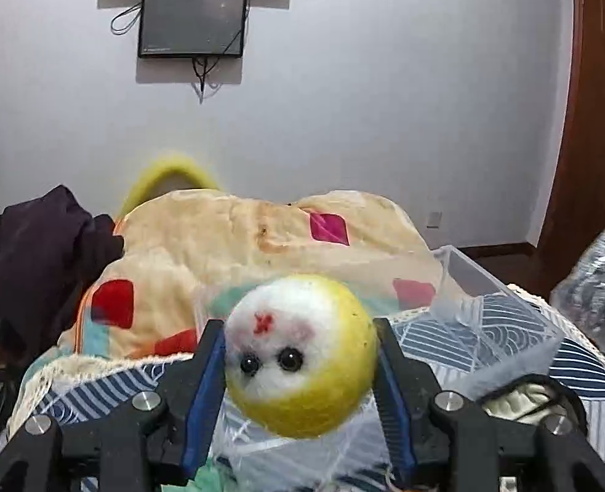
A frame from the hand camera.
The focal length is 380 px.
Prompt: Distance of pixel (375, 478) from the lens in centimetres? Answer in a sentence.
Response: From the look of it, pixel (375, 478) is 22.2 cm from the camera.

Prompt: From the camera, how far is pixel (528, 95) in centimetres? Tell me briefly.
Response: Along the camera's viewing axis, pixel (528, 95) is 178.1 cm out.

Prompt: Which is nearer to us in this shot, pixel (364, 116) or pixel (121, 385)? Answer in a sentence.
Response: In this photo, of pixel (364, 116) and pixel (121, 385), the one closer to the camera is pixel (121, 385).

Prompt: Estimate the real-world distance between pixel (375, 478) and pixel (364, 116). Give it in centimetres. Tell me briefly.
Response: The 3D distance between pixel (375, 478) and pixel (364, 116) comes to 156.5 cm.

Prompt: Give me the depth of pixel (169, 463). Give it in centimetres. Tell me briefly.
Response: The distance from the camera to pixel (169, 463) is 6.2 cm.

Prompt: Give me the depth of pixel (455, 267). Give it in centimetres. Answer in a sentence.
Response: Seen from the camera, pixel (455, 267) lies at a depth of 36.3 cm.

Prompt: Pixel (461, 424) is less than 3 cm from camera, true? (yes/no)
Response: no

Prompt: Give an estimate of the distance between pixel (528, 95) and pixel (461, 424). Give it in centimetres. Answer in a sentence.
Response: The real-world distance between pixel (528, 95) and pixel (461, 424) is approximately 231.9 cm.

